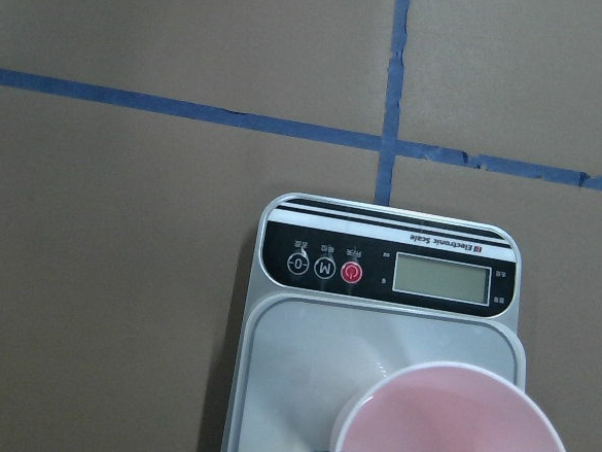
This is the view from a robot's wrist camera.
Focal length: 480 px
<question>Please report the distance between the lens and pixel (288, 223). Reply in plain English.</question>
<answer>26.1 cm, roughly.</answer>
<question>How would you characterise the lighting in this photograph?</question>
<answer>The lighting is rather dim and subdued.</answer>
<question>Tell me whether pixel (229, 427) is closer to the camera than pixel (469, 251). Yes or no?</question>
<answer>Yes</answer>
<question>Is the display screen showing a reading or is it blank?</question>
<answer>The display screen appears blank.</answer>
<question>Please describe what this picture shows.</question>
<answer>The picture shows an electronic scale on a brownish surface marked with blue lines, with a round, pink-interiored container partly visible at the lower right.</answer>
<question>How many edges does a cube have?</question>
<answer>A cube has twelve edges.</answer>
